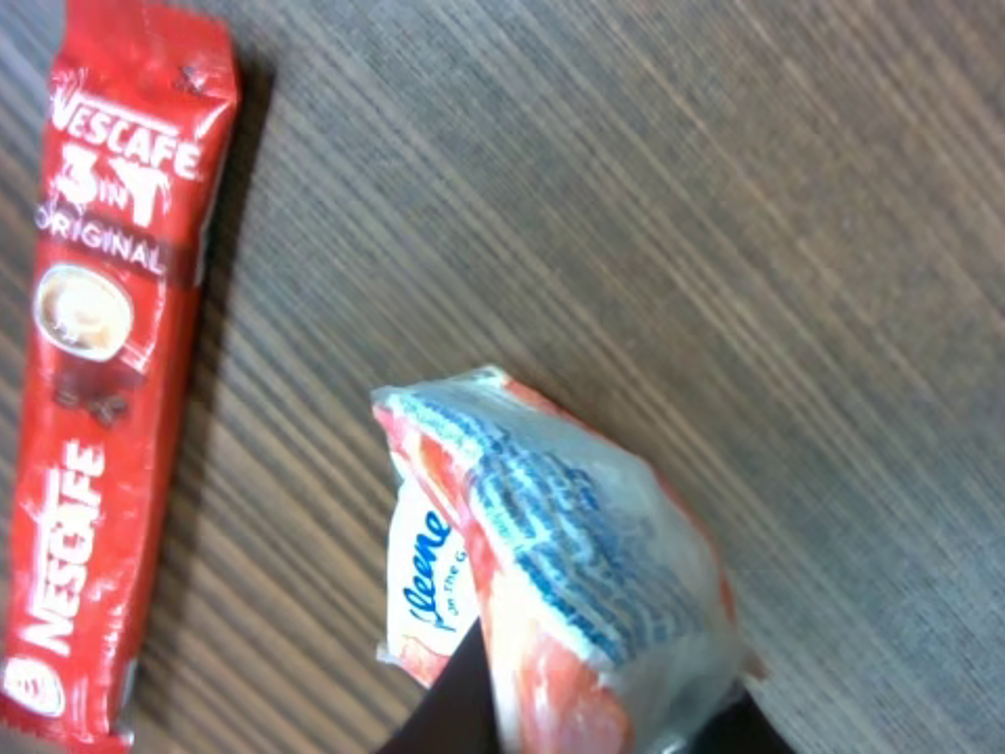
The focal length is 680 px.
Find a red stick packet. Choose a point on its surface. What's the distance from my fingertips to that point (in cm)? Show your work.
Where the fingertips would meet: at (595, 624), depth ≈ 9.5 cm
Red stick packet: at (145, 91), depth ≈ 10.8 cm
Forward = object depth - fingertip depth = 10.8 - 9.5 = 1.3 cm
Right of the fingertips ≈ -7.2 cm
Down from the fingertips ≈ -8.1 cm
Distance = √(forward² + right² + down²) = √(1.3² + (-7.2)² + (-8.1)²) = 10.9 cm
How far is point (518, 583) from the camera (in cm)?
6.8
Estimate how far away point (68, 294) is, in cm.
11.7
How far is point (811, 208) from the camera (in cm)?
10.7
